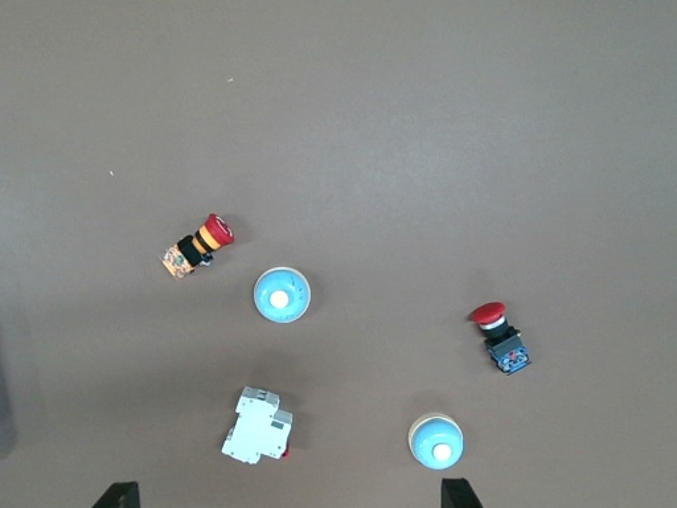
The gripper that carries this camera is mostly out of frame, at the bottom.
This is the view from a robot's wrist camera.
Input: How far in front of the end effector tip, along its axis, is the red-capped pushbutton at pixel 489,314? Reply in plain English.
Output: Projected onto the approach axis, the distance from the fingertips to the red-capped pushbutton at pixel 489,314 comes to 40.1 centimeters.
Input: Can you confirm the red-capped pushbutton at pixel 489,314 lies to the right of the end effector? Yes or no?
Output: yes
